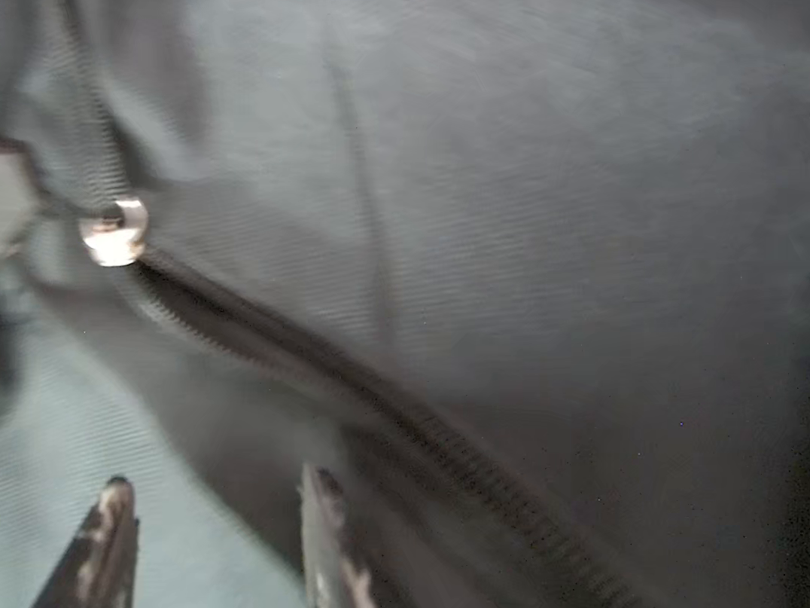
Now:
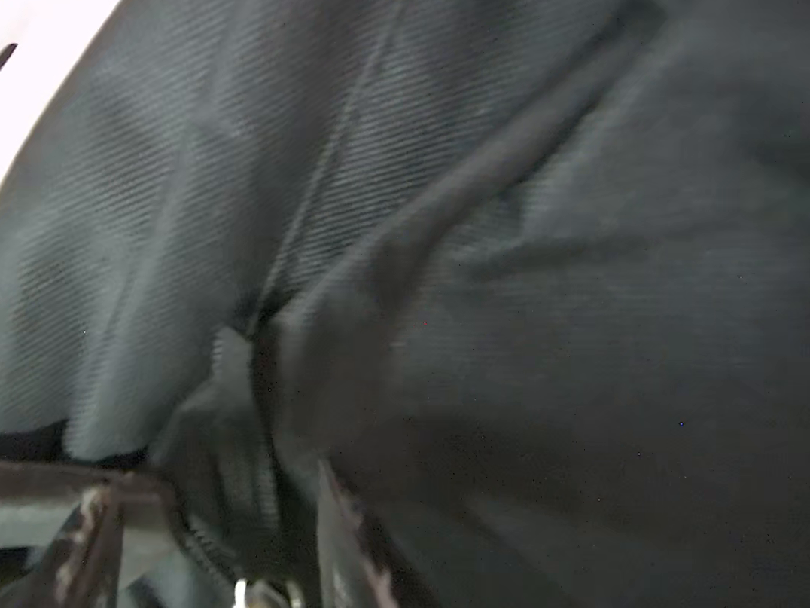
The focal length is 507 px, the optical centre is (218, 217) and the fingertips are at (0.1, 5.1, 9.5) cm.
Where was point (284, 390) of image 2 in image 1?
[95, 38]
